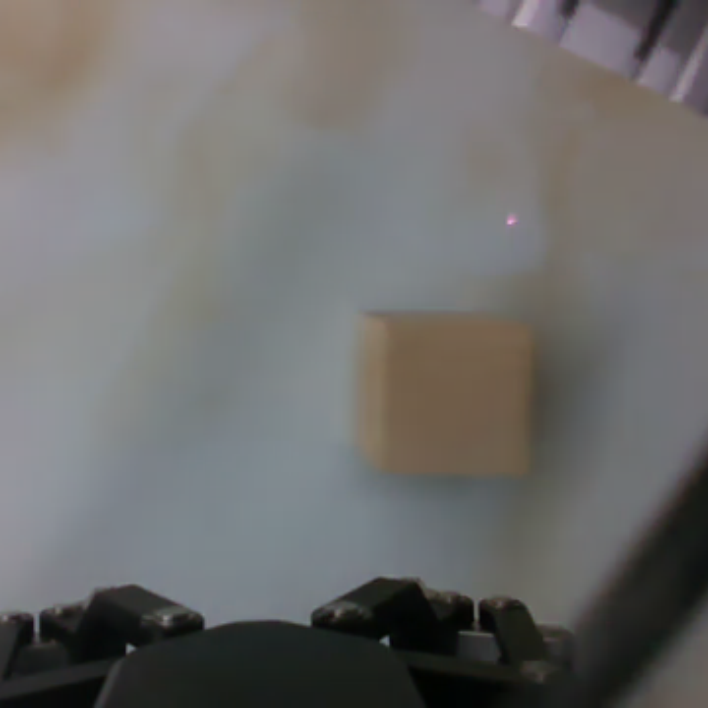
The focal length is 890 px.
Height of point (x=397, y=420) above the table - 6 cm
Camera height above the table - 34 cm
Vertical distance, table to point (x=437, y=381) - 6 cm
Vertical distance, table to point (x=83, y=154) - 0 cm
